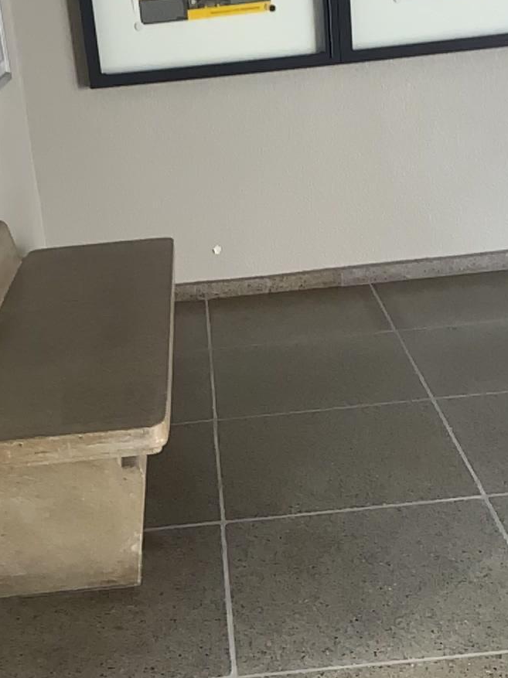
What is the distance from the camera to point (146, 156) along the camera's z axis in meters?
4.90

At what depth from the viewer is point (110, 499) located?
9.19 ft

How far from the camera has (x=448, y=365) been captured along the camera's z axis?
13.4ft

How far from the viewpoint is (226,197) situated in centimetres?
496

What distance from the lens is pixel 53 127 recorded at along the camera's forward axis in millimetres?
4860

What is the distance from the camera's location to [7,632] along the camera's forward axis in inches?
107

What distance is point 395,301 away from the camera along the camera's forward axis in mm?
4758

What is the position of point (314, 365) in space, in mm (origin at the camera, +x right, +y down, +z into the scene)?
(202, 89, 4164)

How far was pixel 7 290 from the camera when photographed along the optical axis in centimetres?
363

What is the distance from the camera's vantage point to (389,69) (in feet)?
16.0

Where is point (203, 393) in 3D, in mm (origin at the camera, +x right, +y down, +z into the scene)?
(-160, 178, 3957)
